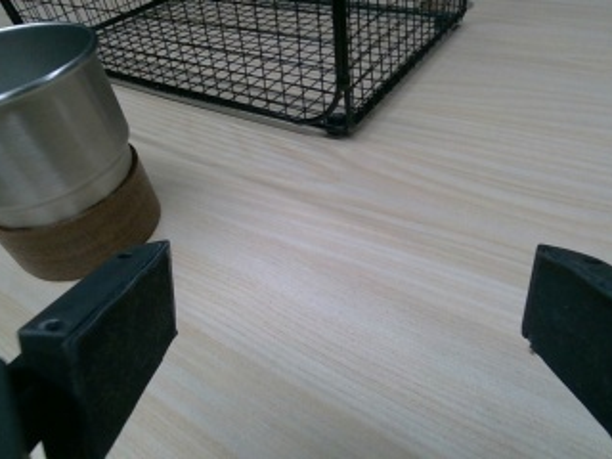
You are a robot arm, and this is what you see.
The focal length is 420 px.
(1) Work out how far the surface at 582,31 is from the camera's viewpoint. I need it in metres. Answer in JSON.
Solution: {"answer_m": 0.316}
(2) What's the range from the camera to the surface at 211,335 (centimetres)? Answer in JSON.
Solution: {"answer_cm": 15.7}
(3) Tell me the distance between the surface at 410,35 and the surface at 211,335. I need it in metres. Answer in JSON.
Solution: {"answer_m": 0.290}
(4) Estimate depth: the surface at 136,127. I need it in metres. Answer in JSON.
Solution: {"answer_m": 0.274}
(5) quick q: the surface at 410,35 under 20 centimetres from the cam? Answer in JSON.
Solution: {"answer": false}
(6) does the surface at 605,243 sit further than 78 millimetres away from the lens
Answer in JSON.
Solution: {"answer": true}
